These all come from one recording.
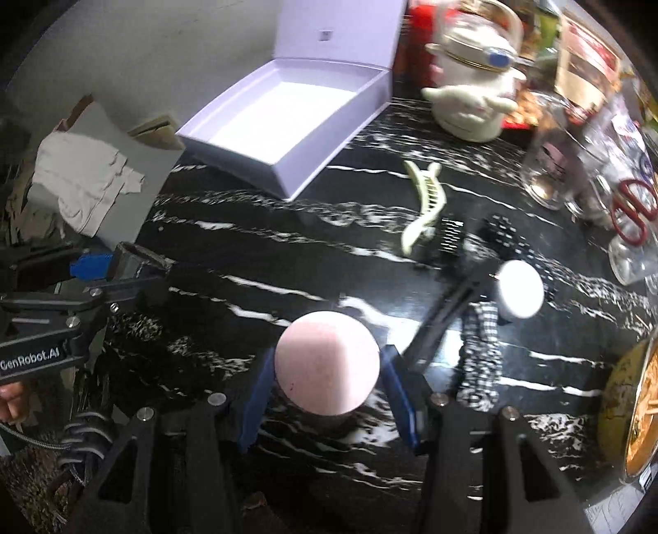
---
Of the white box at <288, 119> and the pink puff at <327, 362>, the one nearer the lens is the pink puff.
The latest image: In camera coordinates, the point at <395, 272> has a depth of 220 mm.
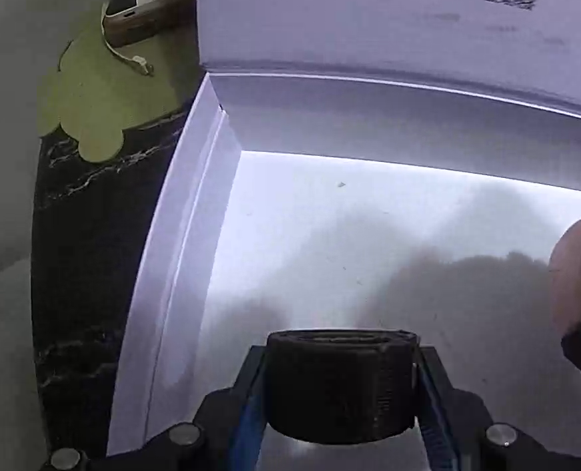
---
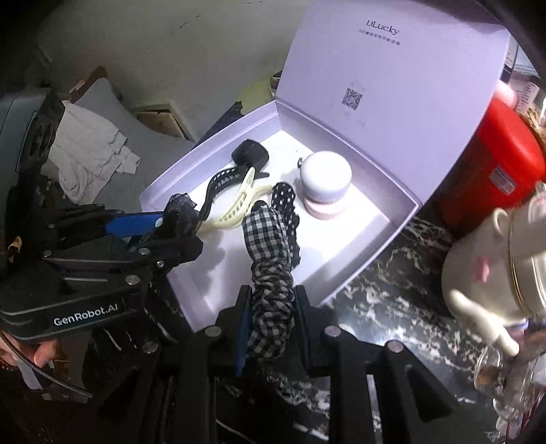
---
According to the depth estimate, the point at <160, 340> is 214 mm from the camera.
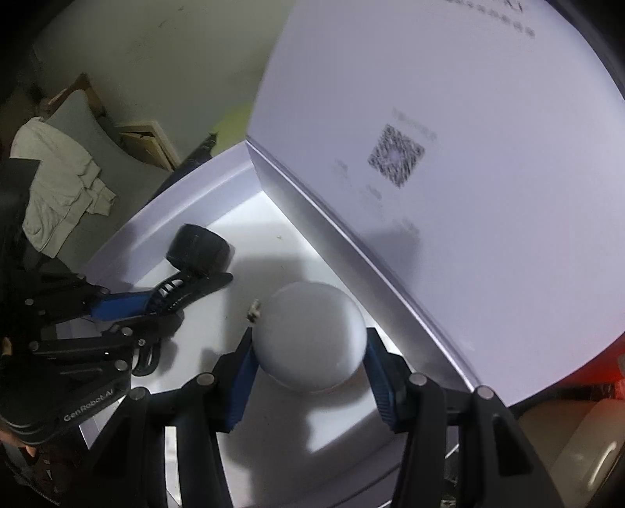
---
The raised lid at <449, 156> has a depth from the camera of 64 mm.
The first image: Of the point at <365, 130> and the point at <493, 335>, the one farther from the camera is the point at <365, 130>.
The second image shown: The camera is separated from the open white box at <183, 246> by 149 mm.
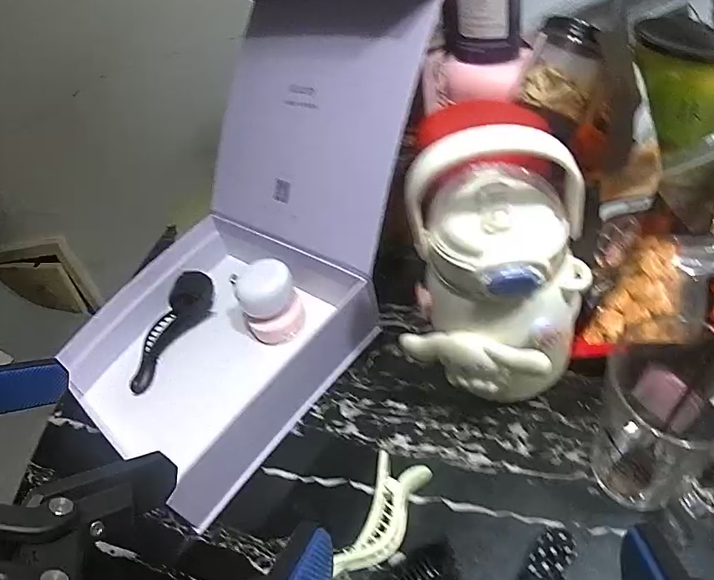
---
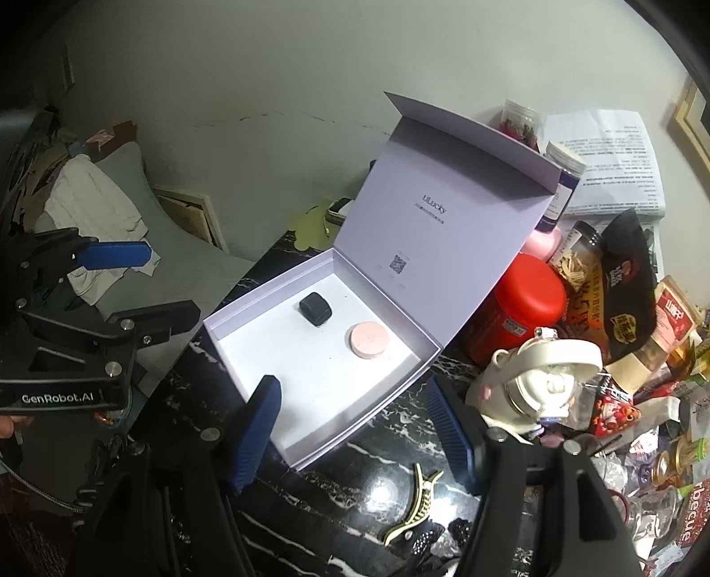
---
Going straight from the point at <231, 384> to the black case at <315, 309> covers 161 mm.
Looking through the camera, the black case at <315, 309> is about 376 mm away.
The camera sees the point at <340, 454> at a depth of 290 mm.
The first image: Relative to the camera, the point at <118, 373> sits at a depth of 242 mm.
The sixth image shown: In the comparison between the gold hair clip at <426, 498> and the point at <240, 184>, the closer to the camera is the gold hair clip at <426, 498>.
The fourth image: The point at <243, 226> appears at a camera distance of 187 mm.
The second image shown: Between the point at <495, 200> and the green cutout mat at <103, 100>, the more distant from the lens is the green cutout mat at <103, 100>.
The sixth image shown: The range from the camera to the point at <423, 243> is 326 mm.
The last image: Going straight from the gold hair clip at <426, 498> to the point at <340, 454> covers 119 mm.
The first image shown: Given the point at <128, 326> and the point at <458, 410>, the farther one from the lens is the point at <128, 326>.
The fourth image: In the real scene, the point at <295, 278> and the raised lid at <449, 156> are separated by 125 mm, point to point.
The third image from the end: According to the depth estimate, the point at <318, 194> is 117 mm from the camera.
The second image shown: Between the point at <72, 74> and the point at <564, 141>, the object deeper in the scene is the point at <72, 74>.
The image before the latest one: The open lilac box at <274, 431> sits 377 mm from the camera.
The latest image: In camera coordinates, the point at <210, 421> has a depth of 300 mm.
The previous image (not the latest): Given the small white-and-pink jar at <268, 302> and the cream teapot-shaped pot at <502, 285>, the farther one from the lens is the small white-and-pink jar.
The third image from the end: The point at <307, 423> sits 128 mm from the camera.
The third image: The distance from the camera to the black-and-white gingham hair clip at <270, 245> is 121 mm.
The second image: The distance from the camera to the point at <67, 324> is 183 mm.
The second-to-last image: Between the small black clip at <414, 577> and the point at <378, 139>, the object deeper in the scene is the point at <378, 139>.
